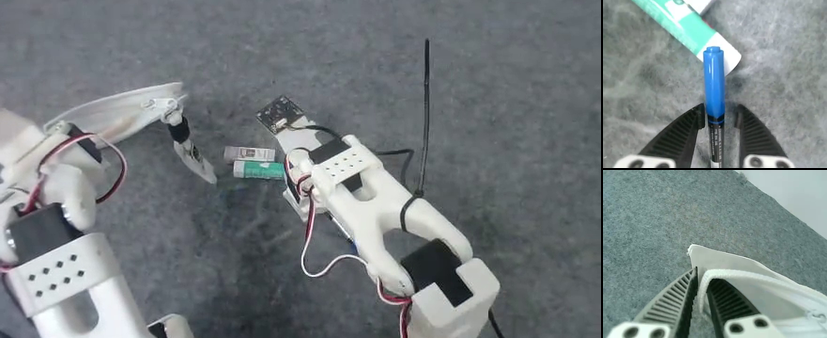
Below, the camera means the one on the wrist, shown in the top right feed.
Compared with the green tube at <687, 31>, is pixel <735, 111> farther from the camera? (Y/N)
Y
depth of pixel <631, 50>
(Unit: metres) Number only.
0.111
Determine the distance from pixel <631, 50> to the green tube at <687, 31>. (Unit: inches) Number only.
1.9
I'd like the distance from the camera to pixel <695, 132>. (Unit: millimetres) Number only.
108
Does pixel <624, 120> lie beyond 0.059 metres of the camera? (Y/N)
Y
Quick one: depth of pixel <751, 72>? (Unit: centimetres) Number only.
11.6
